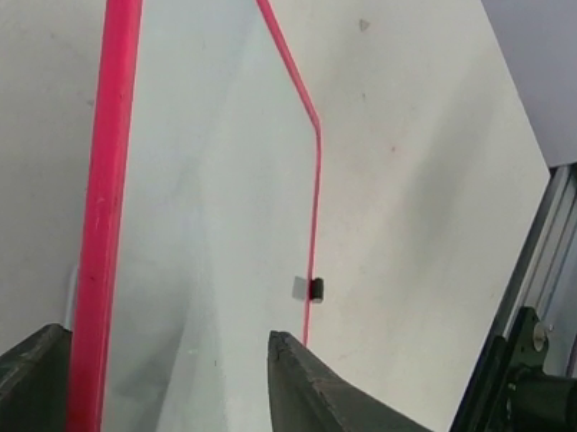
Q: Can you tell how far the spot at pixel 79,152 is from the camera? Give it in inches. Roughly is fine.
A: 12 inches.
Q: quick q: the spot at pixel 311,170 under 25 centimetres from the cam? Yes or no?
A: No.
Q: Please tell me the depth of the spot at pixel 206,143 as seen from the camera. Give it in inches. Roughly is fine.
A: 8 inches.
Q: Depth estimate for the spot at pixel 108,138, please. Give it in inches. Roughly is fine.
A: 5 inches.
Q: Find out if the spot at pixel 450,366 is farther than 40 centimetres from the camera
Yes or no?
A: Yes.
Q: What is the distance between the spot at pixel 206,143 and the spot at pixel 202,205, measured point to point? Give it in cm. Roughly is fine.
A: 2 centimetres.
